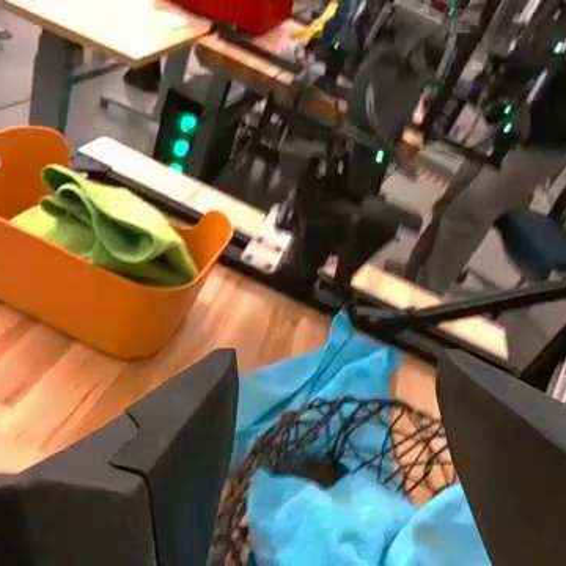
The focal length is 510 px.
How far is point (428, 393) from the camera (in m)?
0.67
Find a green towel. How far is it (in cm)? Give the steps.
Pixel: (90, 217)
Endpoints: (46, 195), (196, 269)
Size in the image = √((196 − 46)² + (269 − 195)²) = 167 px
Physical size ≈ 15.4 cm
Distance from the camera = focal length × physical size / size in the image = 510 × 15.4 / 167 = 47.0 cm
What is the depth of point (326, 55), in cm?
171.8
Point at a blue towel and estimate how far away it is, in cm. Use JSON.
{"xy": [345, 370], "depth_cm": 58.2}
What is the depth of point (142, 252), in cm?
43.9
